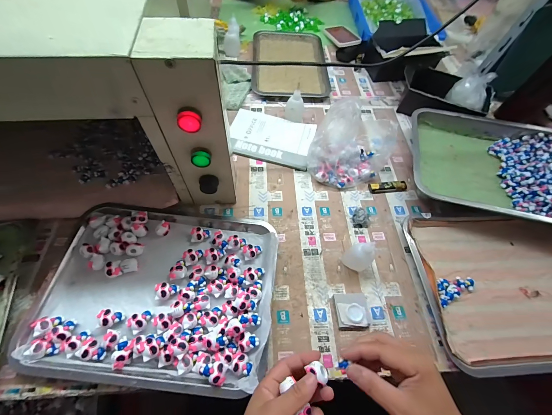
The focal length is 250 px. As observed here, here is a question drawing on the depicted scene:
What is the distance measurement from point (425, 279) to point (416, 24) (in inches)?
27.97

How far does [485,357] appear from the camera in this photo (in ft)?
1.19

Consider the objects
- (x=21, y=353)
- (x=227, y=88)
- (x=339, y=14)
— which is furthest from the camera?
(x=339, y=14)

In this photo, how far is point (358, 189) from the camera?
1.718ft

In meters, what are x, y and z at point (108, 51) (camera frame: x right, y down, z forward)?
(-0.162, -0.150, 0.237)

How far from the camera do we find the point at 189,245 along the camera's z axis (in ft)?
1.41

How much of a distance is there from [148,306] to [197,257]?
0.10 m

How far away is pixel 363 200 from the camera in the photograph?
0.51 metres

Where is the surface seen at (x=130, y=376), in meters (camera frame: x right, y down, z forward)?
(-0.193, 0.223, 0.321)

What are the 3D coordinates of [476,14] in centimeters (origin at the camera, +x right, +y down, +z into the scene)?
(63.4, -60.8, 78.4)

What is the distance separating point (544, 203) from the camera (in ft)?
1.50

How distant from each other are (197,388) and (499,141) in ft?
2.43

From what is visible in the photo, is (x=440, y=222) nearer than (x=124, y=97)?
No

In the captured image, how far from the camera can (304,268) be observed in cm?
43.0

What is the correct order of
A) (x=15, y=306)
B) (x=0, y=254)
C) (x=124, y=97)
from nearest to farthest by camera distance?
(x=124, y=97), (x=15, y=306), (x=0, y=254)

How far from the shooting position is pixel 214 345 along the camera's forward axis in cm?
33.4

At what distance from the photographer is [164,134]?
320mm

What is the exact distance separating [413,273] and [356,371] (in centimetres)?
23.9

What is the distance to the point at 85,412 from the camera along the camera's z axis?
489mm

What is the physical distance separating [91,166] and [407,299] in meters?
0.63

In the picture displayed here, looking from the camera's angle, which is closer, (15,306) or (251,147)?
(15,306)

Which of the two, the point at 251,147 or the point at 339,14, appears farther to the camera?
the point at 339,14

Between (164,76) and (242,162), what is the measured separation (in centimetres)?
28.6
